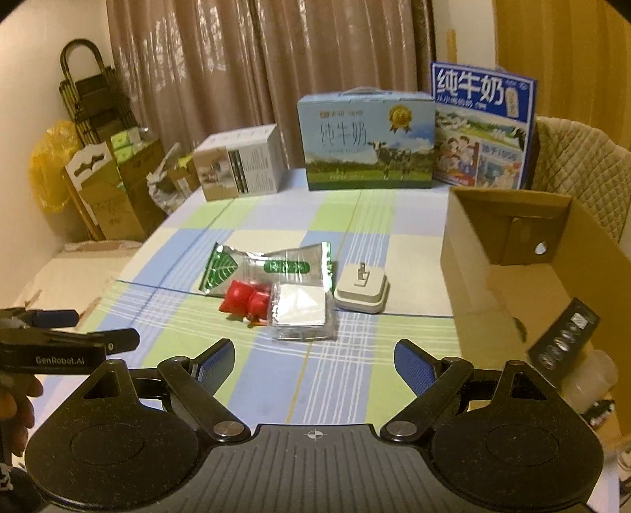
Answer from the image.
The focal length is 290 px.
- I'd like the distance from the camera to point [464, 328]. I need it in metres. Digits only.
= 0.289
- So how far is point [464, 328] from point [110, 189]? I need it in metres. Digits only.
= 1.259
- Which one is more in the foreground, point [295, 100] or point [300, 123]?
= point [300, 123]
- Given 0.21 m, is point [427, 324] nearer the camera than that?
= No.
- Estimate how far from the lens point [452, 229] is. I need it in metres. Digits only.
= 0.336
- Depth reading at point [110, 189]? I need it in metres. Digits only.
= 0.960
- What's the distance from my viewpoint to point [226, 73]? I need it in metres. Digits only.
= 1.247
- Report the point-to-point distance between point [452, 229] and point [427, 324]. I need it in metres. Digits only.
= 0.121
